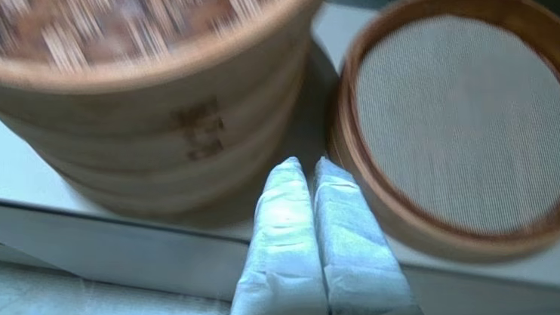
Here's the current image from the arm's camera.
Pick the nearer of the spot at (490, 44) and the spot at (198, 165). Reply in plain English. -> The spot at (198, 165) is in front.
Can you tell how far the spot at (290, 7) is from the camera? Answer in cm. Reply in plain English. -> 23.6 cm from the camera.
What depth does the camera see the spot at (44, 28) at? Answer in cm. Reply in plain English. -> The camera is 24.6 cm from the spot at (44, 28).
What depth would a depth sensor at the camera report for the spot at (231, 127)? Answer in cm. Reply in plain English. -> Approximately 30.6 cm.
